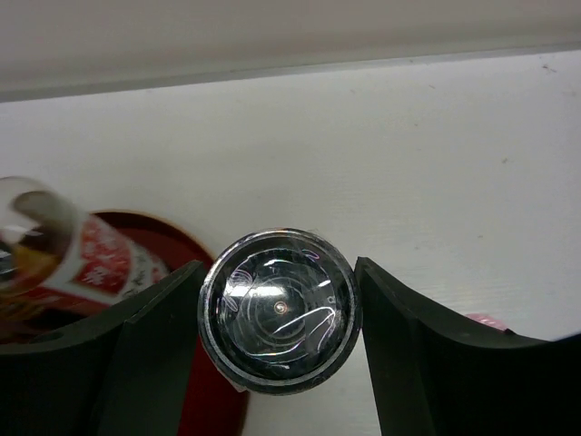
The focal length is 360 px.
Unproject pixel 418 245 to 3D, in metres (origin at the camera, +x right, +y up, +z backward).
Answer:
(0.119, -0.023, -0.336)

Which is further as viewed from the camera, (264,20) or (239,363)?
(264,20)

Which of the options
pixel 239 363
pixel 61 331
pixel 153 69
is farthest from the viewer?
pixel 153 69

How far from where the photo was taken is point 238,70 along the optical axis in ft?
1.455

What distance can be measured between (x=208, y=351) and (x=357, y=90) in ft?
1.179

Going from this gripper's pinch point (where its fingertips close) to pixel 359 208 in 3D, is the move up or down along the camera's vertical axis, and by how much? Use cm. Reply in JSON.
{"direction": "up", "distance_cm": 3.2}

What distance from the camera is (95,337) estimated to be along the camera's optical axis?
7.2cm

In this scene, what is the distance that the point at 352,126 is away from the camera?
0.393m

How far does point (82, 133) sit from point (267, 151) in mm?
229

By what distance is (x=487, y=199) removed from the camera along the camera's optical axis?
1.140 feet

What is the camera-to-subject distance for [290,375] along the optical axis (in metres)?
0.128

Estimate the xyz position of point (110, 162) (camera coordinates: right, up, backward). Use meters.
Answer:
(-0.207, 0.067, -0.405)

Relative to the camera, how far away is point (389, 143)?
0.382 metres

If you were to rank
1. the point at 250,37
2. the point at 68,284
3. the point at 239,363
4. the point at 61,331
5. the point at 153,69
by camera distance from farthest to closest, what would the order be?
the point at 153,69 → the point at 250,37 → the point at 68,284 → the point at 239,363 → the point at 61,331

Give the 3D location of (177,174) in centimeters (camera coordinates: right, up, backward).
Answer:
(-12.5, 5.1, -39.0)

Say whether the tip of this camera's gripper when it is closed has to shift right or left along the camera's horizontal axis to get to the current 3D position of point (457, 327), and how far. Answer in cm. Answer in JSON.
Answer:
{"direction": "right", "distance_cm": 4.1}

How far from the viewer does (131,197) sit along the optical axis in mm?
384

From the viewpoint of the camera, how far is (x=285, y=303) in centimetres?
13.5

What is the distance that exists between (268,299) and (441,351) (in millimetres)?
82

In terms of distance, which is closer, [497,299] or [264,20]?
[497,299]

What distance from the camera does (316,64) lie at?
445 mm

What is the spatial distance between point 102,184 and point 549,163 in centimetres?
47.3

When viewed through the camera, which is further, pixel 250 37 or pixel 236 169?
pixel 250 37

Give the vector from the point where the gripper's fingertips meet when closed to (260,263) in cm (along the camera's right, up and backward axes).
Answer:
(-0.8, 0.2, 0.8)

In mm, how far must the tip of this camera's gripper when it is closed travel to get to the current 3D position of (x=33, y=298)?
149

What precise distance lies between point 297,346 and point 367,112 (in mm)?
327

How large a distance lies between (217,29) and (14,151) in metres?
0.284
